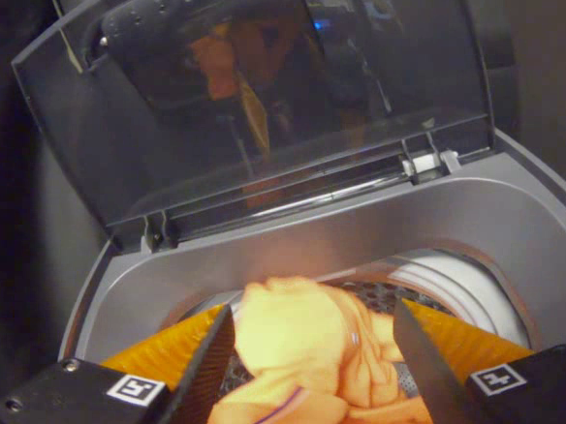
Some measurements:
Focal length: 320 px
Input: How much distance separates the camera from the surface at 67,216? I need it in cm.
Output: It's roughly 33.8 cm from the lens.
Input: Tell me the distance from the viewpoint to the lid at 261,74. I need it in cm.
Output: 18.5 cm from the camera.
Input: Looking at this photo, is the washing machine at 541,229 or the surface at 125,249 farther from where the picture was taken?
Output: the surface at 125,249
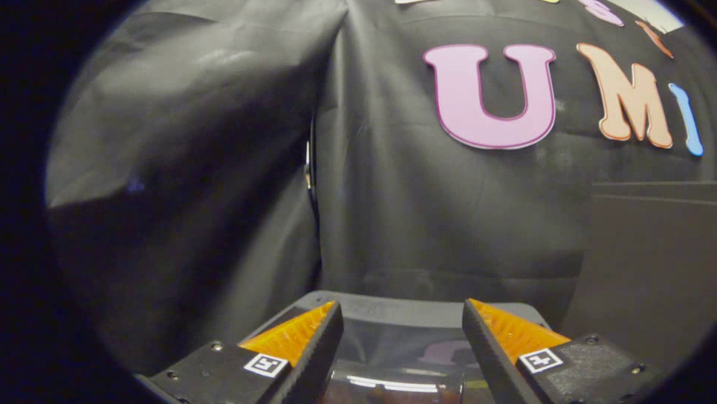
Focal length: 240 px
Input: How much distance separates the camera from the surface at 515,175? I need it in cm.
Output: It's roughly 30.9 cm from the lens.
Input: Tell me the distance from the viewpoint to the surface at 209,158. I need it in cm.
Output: 31.4 cm from the camera.
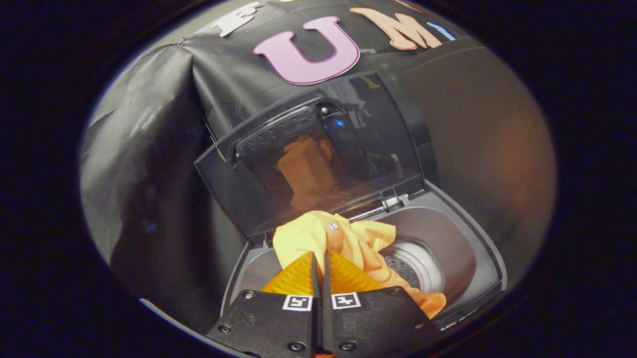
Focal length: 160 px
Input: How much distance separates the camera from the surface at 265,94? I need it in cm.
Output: It's roughly 39.8 cm from the lens.
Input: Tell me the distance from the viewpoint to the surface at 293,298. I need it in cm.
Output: 6.0 cm from the camera.
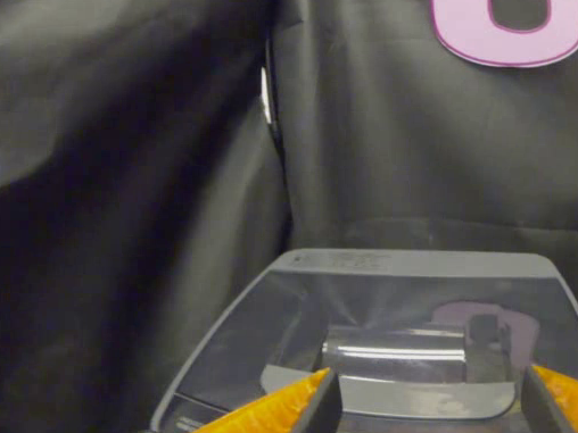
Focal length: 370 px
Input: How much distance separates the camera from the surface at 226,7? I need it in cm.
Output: It's roughly 45.2 cm from the lens.
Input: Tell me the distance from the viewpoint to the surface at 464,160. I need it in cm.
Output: 44.7 cm from the camera.
